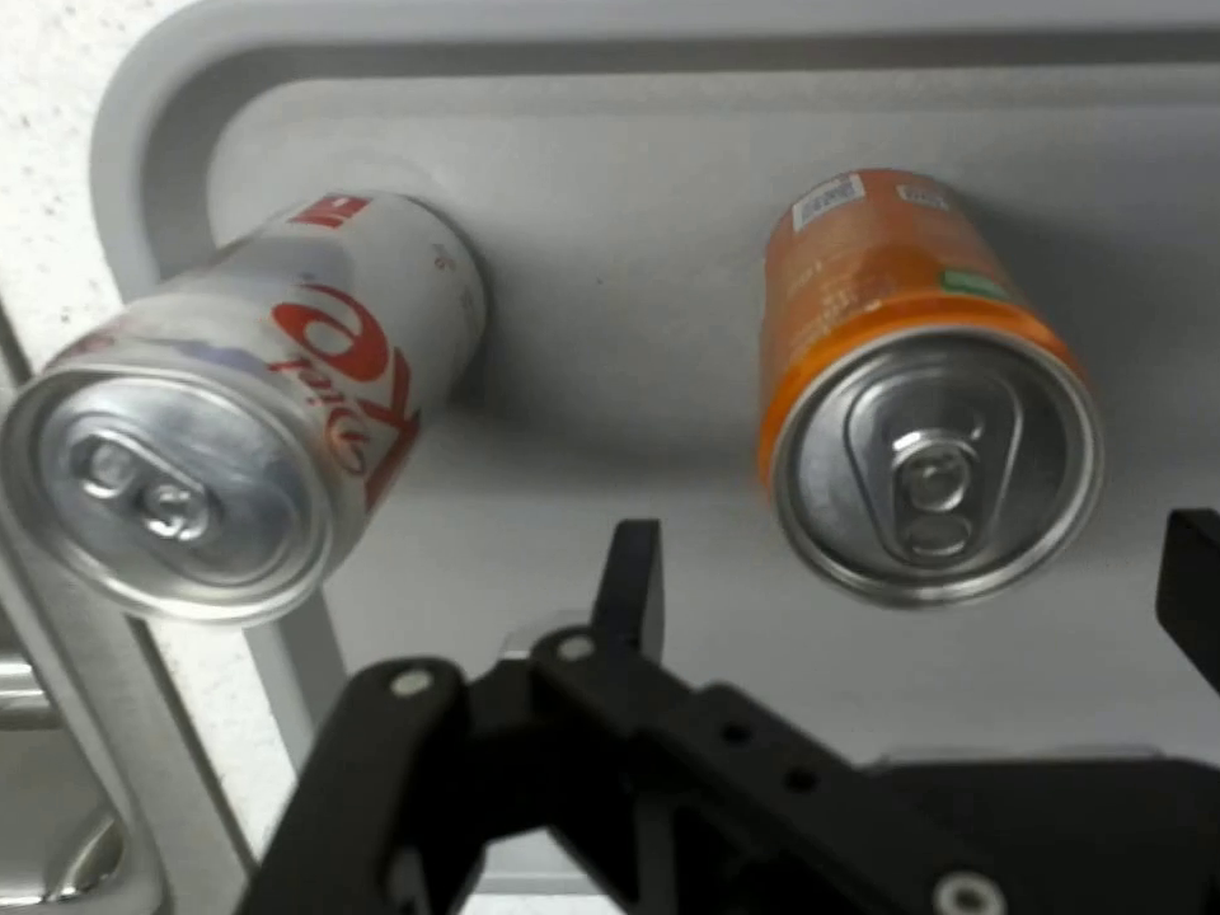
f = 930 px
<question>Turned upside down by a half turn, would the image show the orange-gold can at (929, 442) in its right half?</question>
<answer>no</answer>
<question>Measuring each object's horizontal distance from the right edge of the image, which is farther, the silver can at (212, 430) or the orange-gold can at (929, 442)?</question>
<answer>the silver can</answer>
